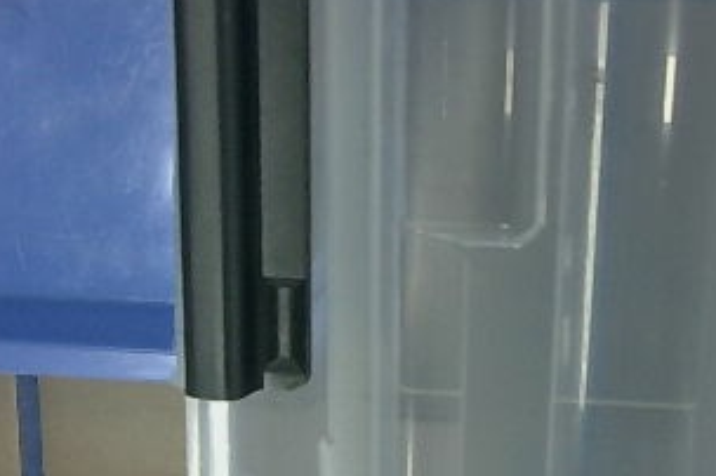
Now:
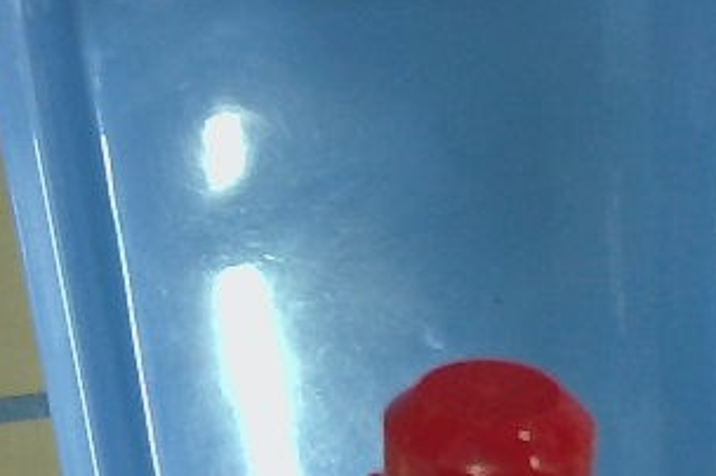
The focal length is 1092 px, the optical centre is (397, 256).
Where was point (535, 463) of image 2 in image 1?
moved
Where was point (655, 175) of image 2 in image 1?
out of view
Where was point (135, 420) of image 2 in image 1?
out of view
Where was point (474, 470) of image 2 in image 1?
moved
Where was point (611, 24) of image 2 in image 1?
out of view
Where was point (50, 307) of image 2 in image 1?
out of view
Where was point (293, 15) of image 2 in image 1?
out of view
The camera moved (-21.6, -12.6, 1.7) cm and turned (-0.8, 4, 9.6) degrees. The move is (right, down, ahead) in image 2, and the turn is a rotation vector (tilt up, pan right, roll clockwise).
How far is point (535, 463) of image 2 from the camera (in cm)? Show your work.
Match in image 1: it moved, so can't triangulate
Depth by eye ≈ 13.2 cm
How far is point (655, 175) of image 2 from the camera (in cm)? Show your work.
Match in image 1: out of view, so can't triangulate
Depth by eye ≈ 38.7 cm
